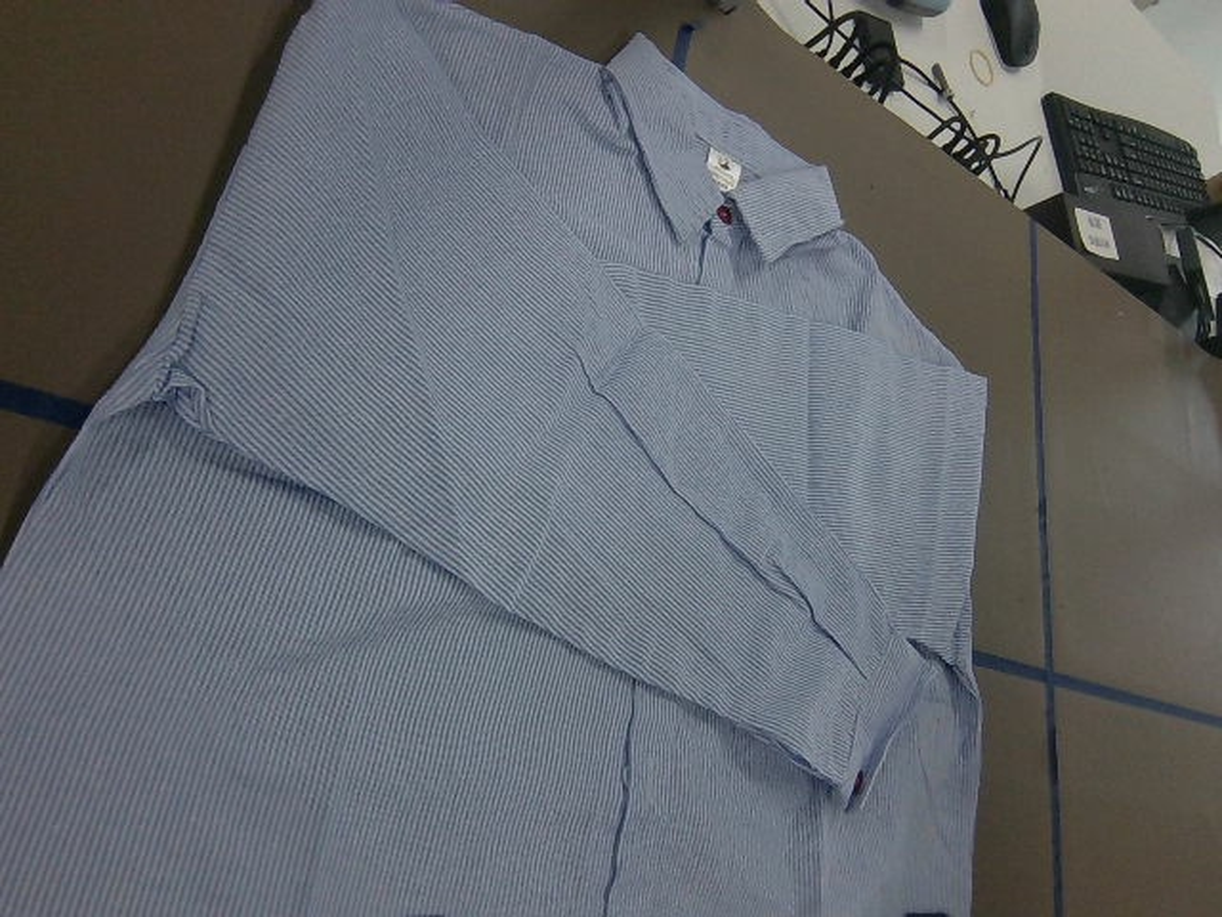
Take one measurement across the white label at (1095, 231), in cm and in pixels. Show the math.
Real size ≈ 5.0 cm
Edges: (1090, 213), (1102, 257)
Size in pixels = √((1102 - 1090)² + (257 - 213)²) = 46 px
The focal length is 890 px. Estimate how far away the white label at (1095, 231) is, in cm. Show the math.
Depth = focal length × real size / size in pixels = 890 × 5.0 / 46 = 96.7 cm
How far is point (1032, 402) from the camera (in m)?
0.73
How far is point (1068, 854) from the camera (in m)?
0.63
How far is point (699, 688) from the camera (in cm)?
45.6
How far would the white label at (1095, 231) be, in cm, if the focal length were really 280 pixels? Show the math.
Depth = focal length × real size / size in pixels = 280 × 5.0 / 46 = 30.4 cm
